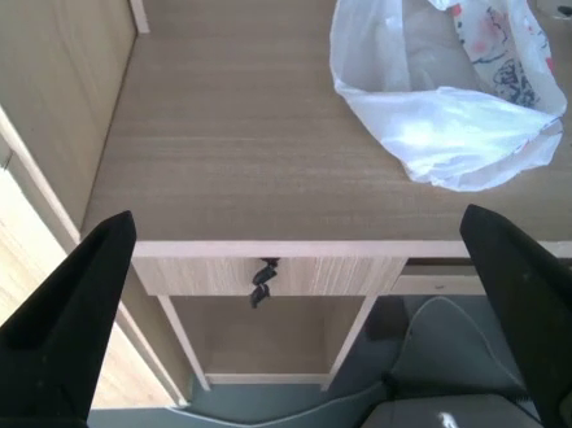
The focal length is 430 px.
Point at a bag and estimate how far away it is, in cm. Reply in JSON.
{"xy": [440, 62], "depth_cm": 50.8}
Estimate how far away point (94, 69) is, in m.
0.414
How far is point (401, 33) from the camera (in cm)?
52.1
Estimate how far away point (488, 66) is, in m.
0.485
